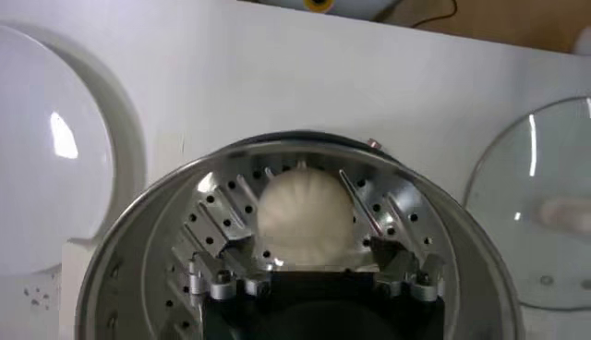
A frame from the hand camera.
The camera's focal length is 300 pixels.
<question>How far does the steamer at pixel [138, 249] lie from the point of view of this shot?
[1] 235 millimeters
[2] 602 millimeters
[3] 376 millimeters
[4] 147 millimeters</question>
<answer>[1] 235 millimeters</answer>
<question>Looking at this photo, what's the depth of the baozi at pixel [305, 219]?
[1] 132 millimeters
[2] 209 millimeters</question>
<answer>[2] 209 millimeters</answer>
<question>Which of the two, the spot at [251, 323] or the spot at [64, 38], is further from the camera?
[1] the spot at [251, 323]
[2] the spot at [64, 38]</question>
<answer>[2] the spot at [64, 38]</answer>
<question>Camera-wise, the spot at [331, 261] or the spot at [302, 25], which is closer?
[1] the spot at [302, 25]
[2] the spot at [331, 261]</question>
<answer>[2] the spot at [331, 261]</answer>
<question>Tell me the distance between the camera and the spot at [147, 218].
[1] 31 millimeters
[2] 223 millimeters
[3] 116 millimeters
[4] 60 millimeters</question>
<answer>[2] 223 millimeters</answer>
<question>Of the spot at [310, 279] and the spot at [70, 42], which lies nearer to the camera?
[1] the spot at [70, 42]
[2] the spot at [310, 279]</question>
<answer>[2] the spot at [310, 279]</answer>
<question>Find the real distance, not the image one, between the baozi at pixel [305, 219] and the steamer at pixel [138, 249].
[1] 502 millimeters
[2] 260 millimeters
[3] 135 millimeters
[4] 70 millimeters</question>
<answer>[3] 135 millimeters</answer>
